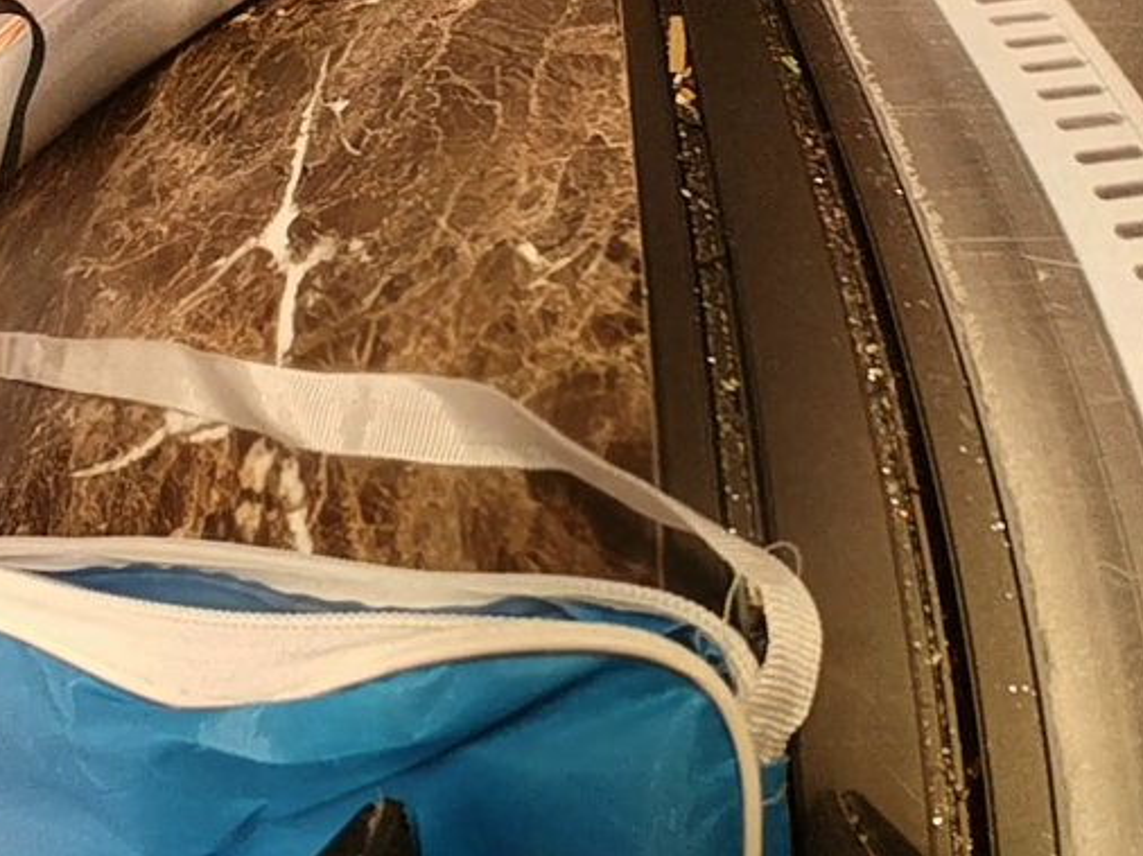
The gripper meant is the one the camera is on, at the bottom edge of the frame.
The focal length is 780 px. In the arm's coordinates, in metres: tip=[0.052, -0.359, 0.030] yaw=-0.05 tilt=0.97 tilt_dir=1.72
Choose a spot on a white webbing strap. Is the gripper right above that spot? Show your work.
White webbing strap: pixel (412, 418)
Going straight down, the gripper lands at: (636, 837)
Offset right in the picture ≈ -0.050 m
Offset up in the picture ≈ 0.086 m
Picture right, in the arm's axes = (cos(yaw), sin(yaw)) = (cos(-0.05), sin(-0.05)) = (0.999, -0.050)
Picture up, in the arm's axes = (-sin(yaw), cos(yaw)) = (0.050, 0.999)
Move = offset right × picture right + offset up × picture up = -0.050 × (0.999, -0.050) + 0.086 × (0.050, 0.999) = (-0.046, 0.088) m
New position = tip + move = (0.052, -0.359) + (-0.046, 0.088) = (0.006, -0.271) m
Distance to move = √((-0.046)² + 0.088²) = 0.099 m
Lined up (within 0.02 m)? 0.099 ≥ 0.02, so no
